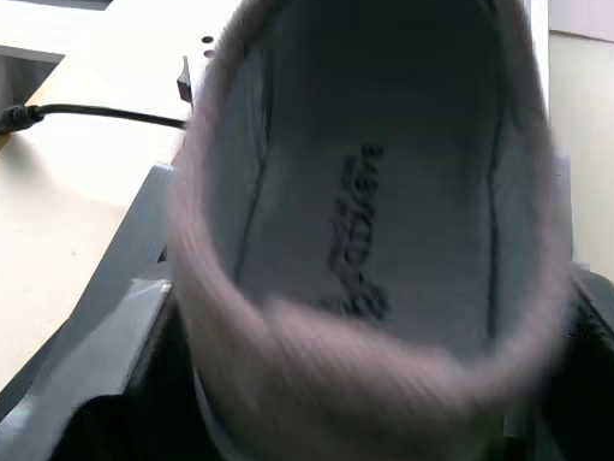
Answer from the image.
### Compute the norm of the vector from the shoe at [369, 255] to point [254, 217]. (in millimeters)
about 22 mm

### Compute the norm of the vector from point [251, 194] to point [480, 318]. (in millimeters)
about 46 mm

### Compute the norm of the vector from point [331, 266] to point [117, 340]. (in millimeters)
about 37 mm

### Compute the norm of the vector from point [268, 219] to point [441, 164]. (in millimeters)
about 35 mm

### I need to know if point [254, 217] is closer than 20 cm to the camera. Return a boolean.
true

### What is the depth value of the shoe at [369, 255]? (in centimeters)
about 8.5 cm

